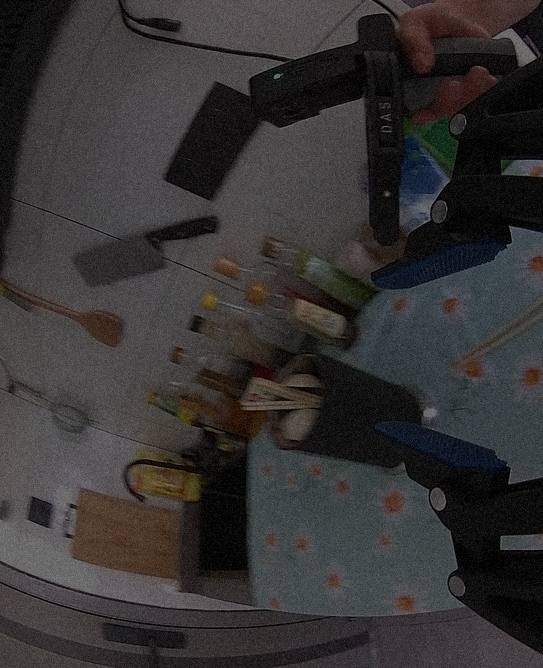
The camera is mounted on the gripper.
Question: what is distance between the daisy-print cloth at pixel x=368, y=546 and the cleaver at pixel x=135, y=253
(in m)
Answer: 0.577

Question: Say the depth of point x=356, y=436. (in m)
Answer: 0.281

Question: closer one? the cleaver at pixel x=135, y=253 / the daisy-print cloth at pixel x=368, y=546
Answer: daisy-print cloth

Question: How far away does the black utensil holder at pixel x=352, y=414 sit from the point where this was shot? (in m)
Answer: 0.276

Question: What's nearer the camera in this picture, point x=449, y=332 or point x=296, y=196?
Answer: point x=449, y=332

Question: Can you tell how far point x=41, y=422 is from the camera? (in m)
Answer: 0.860

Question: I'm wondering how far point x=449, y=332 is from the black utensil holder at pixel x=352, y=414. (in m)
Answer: 0.181

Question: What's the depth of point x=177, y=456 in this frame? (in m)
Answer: 1.076

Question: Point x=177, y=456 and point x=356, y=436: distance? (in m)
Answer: 0.978

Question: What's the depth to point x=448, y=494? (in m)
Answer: 0.064

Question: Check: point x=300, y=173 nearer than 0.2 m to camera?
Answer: No

